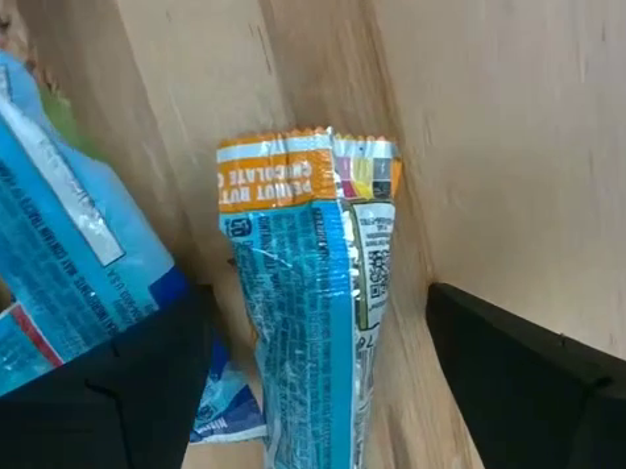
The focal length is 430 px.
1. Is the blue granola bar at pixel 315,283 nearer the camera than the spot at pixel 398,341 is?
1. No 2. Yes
2
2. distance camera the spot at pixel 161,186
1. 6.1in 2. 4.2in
2
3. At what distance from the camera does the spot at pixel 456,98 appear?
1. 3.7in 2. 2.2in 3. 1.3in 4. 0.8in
1
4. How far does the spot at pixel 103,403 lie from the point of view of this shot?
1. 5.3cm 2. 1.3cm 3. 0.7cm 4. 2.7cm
1
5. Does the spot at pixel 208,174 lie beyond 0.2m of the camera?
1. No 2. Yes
1
